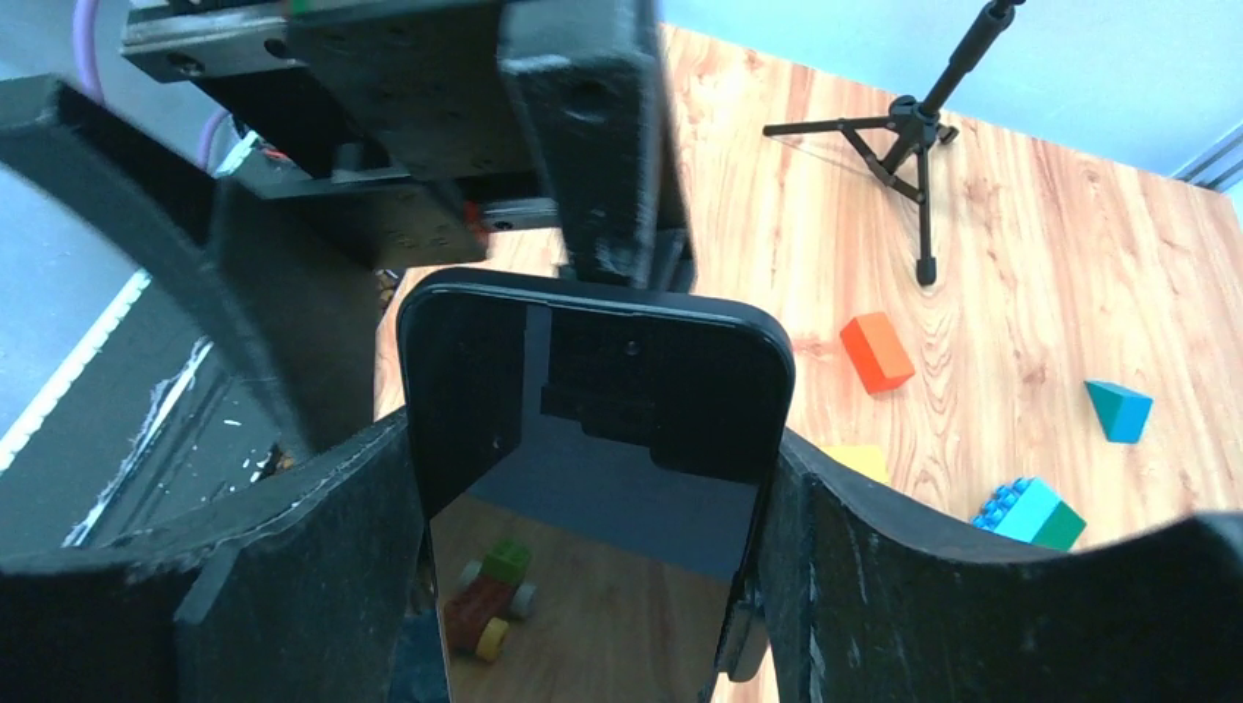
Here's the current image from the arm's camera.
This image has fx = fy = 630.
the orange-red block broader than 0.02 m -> Yes.
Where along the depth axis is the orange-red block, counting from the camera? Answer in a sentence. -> The distance between the lens and the orange-red block is 0.432 m.
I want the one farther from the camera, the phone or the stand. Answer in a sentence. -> Comparing the phone with the stand, the object at greater depth is the stand.
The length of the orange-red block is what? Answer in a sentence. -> At full length, the orange-red block measures close to 0.055 m.
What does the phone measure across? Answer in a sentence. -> For the phone, the width is 0.070 m.
